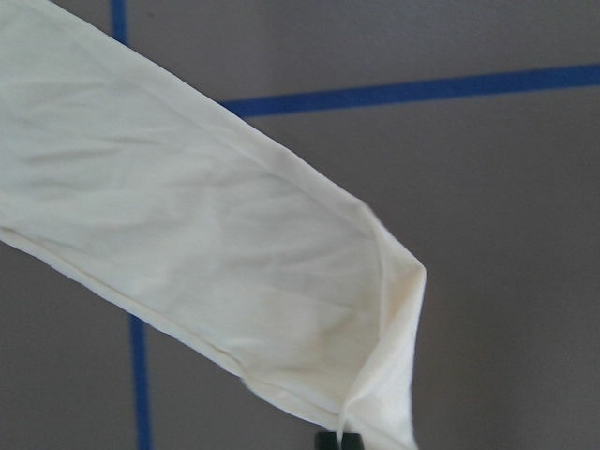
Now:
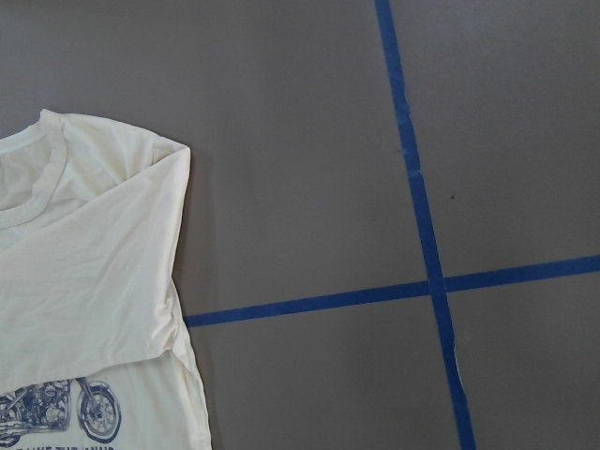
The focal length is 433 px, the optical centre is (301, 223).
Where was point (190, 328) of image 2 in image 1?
out of view
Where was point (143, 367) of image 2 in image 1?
out of view
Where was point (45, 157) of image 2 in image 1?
out of view
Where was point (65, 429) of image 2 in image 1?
out of view
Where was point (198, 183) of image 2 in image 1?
out of view
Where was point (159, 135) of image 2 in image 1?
out of view
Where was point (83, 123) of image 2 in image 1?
out of view
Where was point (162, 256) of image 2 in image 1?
out of view
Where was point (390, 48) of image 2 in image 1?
out of view
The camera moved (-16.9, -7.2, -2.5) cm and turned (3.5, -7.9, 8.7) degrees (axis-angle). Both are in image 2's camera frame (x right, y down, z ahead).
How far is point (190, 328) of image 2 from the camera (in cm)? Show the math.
Same point in image 1: out of view, so can't triangulate
Estimated depth ≈ 35.7 cm
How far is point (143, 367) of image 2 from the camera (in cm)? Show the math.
Same point in image 1: out of view, so can't triangulate
Estimated depth ≈ 36.3 cm
